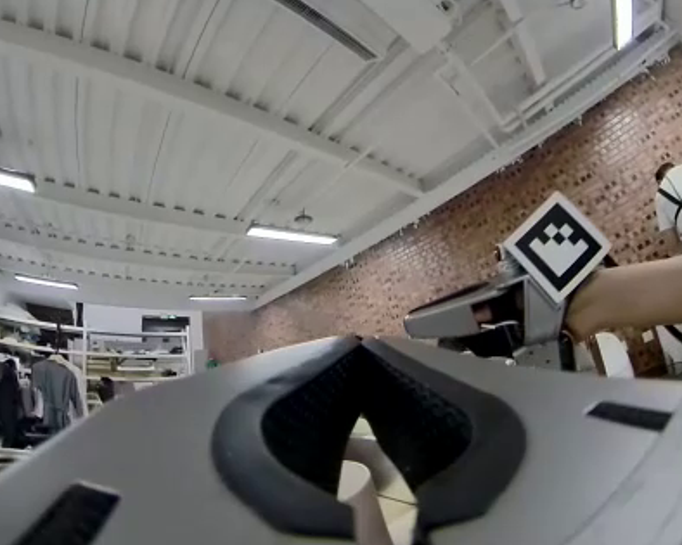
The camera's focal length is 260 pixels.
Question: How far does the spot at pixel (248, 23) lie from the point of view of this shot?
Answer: I'd say 1.03 m.

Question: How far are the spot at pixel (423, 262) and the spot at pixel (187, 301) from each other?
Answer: That's roughly 4.20 m.

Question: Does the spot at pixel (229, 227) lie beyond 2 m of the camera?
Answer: Yes

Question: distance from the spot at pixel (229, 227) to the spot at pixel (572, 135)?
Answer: approx 4.02 m

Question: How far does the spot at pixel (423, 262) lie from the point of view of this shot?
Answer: About 3.18 m from the camera.

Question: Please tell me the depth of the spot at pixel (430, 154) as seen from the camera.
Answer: Estimated at 2.64 m.

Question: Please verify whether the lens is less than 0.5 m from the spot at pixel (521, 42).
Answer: No

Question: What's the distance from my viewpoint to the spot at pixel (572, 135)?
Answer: 1.85 m from the camera.

